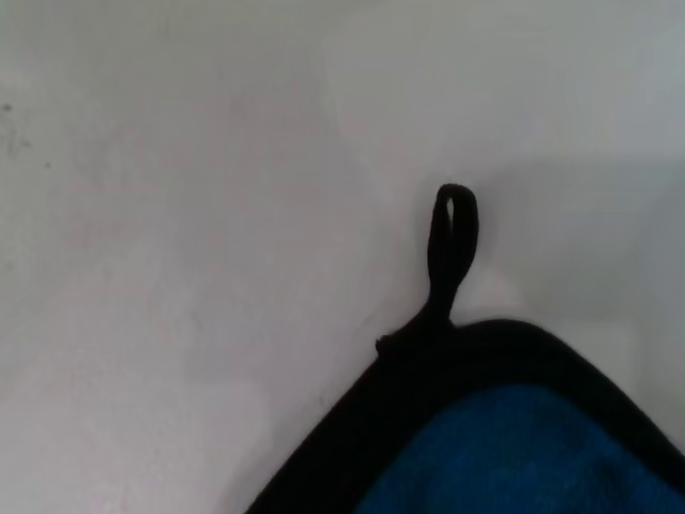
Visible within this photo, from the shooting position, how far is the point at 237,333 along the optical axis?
0.689ft

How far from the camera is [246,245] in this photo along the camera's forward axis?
214mm

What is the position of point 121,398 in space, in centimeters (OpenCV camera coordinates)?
(-7.1, 4.4, 20.5)

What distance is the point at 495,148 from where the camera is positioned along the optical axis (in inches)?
8.91

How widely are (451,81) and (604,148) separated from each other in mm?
59

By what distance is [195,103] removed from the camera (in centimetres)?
22.1

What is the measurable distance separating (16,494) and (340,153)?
0.483 ft

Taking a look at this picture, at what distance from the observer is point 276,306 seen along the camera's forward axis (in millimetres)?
212

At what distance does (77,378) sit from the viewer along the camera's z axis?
0.204 meters

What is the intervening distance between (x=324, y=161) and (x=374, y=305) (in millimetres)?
52

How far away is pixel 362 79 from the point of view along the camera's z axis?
228 millimetres

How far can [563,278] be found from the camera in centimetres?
22.2

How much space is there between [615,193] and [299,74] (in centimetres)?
11.8

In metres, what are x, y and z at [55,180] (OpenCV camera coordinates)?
(-0.095, -0.025, 0.211)

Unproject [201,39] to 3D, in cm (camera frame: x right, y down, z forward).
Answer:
(-5.1, -7.6, 22.7)

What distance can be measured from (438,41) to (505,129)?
40 mm

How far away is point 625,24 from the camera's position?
0.239 metres

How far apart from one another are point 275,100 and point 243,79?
13 millimetres
